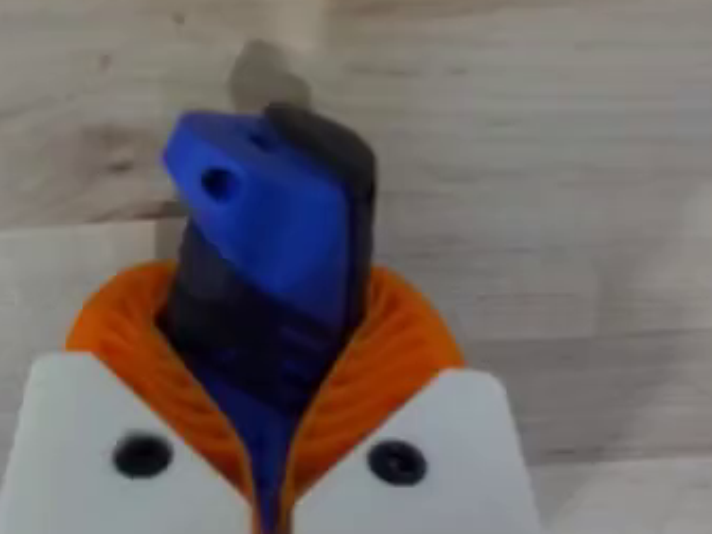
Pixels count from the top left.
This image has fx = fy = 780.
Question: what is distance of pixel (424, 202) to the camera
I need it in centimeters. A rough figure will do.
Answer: about 20 cm

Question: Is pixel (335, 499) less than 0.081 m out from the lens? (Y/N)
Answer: N

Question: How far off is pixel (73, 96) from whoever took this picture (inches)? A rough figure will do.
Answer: about 7 in

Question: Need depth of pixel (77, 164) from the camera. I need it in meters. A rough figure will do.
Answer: about 0.19 m

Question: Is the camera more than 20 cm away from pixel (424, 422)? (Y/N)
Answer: N

